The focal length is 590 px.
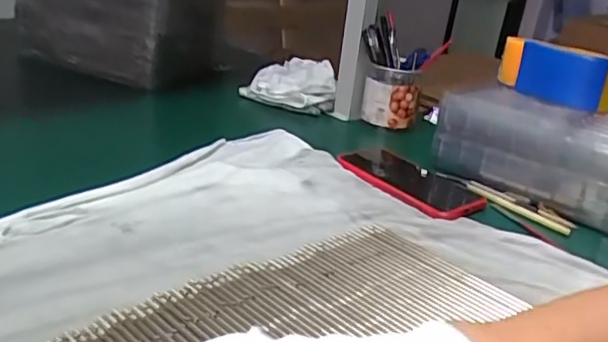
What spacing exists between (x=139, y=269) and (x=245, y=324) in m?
0.102

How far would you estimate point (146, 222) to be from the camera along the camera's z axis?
0.521 metres

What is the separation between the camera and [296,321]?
0.417 meters

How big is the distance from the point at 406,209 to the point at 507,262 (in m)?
0.118

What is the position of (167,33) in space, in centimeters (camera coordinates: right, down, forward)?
(-19.1, -19.3, 83.0)

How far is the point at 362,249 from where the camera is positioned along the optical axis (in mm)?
515

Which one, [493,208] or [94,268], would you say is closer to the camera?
[94,268]

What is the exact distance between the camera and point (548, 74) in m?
0.701

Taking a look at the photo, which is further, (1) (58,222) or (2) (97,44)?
(2) (97,44)

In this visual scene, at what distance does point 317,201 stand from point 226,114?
1.038 ft

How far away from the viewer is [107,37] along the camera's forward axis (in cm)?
83.6

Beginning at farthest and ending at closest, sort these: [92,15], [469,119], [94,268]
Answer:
[92,15] → [469,119] → [94,268]

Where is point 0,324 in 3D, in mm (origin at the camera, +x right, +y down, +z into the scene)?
(-198, 100, 386)

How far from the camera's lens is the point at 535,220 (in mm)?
612

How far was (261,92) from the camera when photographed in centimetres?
85.7

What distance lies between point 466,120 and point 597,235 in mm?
183

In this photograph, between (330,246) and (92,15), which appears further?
(92,15)

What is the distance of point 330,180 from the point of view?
0.644 metres

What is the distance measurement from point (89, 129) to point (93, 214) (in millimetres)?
439

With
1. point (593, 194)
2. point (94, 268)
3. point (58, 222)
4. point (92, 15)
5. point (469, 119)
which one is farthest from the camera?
point (92, 15)

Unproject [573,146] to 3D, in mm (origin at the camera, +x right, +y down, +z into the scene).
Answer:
(276, -25, 606)

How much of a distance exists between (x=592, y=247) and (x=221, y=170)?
1.250 ft

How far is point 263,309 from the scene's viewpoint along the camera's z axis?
0.425 m
